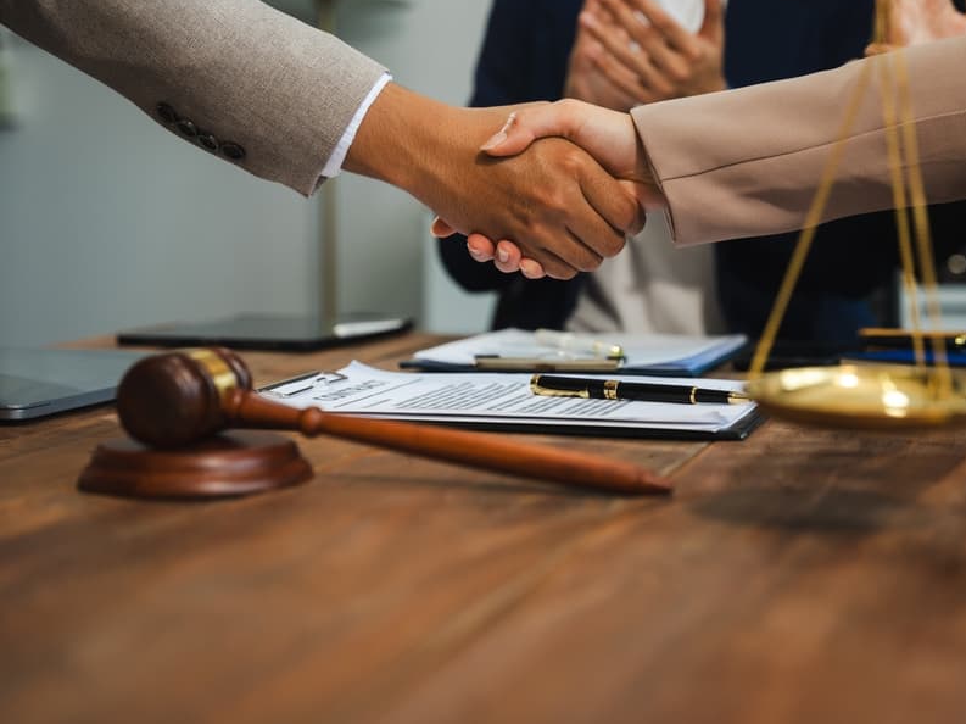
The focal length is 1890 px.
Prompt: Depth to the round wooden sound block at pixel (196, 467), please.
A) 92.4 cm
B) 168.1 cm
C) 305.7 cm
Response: A)

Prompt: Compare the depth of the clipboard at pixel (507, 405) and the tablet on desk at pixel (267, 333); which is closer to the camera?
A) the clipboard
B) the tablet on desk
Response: A)

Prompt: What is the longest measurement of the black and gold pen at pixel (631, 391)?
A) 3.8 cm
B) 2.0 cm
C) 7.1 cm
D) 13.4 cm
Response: D)

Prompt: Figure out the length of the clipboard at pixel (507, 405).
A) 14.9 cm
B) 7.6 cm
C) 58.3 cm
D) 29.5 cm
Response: D)

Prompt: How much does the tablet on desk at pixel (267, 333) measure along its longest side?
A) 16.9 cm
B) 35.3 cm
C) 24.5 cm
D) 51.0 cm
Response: C)

